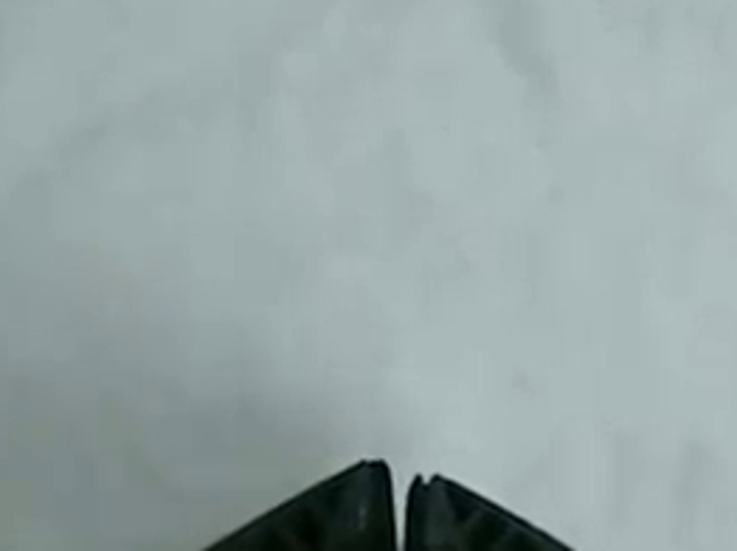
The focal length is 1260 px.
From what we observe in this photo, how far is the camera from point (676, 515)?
152 millimetres

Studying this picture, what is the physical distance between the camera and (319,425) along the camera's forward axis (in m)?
0.143

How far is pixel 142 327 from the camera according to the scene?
140 millimetres

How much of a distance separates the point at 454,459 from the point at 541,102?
0.142ft

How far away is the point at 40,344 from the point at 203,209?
0.073 feet

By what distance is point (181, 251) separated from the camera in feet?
0.462

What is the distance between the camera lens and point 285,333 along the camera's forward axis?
14.3cm

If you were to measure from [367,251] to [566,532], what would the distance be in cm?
4.1

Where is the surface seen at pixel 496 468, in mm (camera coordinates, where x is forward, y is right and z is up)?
(147, 15, -23)

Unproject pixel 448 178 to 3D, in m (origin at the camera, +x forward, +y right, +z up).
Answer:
(0.147, 0.009, 0.011)

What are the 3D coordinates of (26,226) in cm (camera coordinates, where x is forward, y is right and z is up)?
(13.9, -3.6, 0.5)

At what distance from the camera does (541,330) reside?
5.85 inches

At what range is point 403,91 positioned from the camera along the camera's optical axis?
14.7cm

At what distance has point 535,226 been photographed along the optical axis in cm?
14.9

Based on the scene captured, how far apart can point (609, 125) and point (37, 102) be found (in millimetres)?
65

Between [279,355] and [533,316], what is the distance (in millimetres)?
30

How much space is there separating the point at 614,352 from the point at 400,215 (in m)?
0.031

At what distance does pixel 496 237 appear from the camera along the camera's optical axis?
0.486ft
